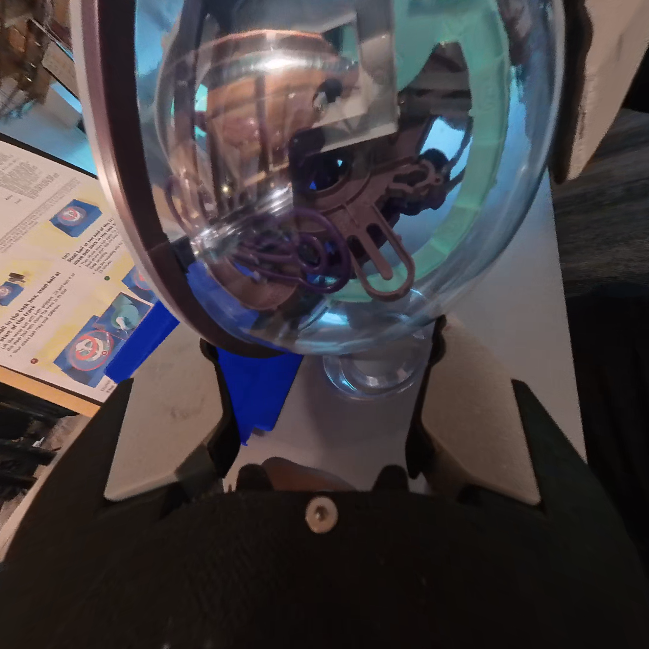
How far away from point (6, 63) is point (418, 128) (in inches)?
292.95

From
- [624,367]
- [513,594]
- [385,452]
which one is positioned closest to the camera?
[513,594]

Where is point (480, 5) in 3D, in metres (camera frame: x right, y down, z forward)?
(0.035, -0.071, 0.061)

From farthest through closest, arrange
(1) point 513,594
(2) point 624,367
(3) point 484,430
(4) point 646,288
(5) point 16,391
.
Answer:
(5) point 16,391 → (4) point 646,288 → (2) point 624,367 → (3) point 484,430 → (1) point 513,594

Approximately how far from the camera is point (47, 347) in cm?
33.8

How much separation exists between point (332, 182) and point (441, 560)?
8.1 cm

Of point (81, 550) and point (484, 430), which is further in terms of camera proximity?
point (484, 430)

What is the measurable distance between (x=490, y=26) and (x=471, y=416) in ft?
0.305

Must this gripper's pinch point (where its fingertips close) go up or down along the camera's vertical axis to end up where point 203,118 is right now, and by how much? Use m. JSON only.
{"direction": "up", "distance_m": 0.031}

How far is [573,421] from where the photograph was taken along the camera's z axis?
148mm

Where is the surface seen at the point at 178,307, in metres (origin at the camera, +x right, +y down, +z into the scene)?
(-0.042, -0.005, 0.079)

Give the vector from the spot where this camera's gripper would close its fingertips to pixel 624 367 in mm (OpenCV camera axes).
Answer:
(290, 57, 111)

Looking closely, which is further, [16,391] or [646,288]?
[16,391]

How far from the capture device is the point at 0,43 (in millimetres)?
3777

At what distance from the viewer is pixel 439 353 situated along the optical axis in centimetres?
9.7

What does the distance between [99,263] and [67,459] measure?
0.434 meters

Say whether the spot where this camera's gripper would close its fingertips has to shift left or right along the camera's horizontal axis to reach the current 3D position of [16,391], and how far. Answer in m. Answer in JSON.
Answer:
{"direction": "left", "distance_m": 1.791}

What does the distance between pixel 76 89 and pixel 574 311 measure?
3405mm

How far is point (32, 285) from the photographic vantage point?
13.78 inches

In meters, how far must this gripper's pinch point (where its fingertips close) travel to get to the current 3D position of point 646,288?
0.386

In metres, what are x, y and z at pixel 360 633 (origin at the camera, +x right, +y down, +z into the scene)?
(0.005, 0.043, 0.038)

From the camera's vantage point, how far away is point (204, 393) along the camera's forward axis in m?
0.079

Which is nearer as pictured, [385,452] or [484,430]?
[484,430]

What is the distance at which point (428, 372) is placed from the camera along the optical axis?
0.295 feet

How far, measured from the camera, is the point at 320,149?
67mm

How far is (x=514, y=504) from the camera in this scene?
55 millimetres

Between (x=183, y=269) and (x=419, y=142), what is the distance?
6.9 cm
